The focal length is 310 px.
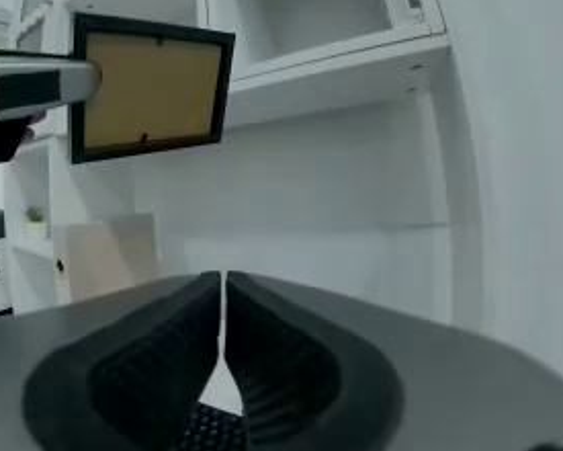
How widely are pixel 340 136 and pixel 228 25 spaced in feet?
1.010

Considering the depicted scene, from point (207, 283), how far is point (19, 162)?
0.876 metres

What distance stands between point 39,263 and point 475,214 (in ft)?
3.224

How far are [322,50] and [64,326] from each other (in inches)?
13.46

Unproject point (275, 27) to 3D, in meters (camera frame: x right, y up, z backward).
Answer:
(0.000, 0.397, -0.545)

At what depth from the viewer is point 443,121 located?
437mm

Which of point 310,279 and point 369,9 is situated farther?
point 310,279

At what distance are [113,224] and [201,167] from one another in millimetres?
245

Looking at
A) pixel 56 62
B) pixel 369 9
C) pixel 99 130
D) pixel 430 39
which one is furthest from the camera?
pixel 369 9

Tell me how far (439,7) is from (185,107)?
28.3cm

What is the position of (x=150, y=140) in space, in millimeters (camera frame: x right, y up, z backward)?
(-110, 68, -238)

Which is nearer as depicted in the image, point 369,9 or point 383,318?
point 383,318

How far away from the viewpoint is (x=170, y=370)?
90 mm

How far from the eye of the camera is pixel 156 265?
74.6cm

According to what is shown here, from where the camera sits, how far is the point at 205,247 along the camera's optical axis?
29.81 inches

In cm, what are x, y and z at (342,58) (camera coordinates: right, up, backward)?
(7.3, 17.6, -30.5)

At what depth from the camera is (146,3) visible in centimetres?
54.3

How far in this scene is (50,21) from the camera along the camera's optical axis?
1.527 ft

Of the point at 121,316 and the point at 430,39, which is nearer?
the point at 121,316

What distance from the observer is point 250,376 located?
107 mm

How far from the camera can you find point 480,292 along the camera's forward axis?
320mm

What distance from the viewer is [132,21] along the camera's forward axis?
0.166 m

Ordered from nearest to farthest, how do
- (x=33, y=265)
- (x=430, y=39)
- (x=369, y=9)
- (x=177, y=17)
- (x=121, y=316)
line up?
1. (x=121, y=316)
2. (x=430, y=39)
3. (x=369, y=9)
4. (x=177, y=17)
5. (x=33, y=265)
